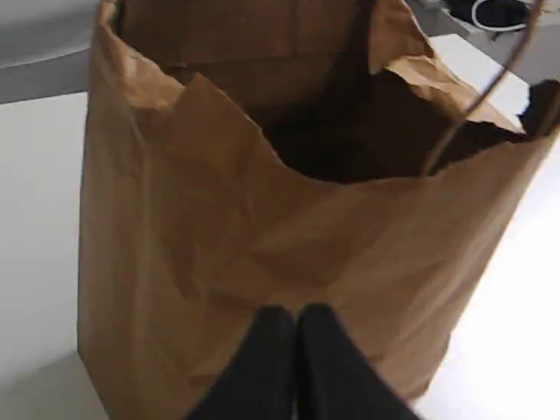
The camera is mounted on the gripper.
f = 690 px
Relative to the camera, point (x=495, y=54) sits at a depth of 145.3 cm.
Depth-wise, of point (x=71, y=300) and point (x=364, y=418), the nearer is point (x=364, y=418).
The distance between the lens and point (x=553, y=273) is 64.1 cm.
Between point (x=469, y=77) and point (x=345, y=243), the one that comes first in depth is point (x=345, y=243).
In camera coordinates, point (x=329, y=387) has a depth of 8.8 cm.
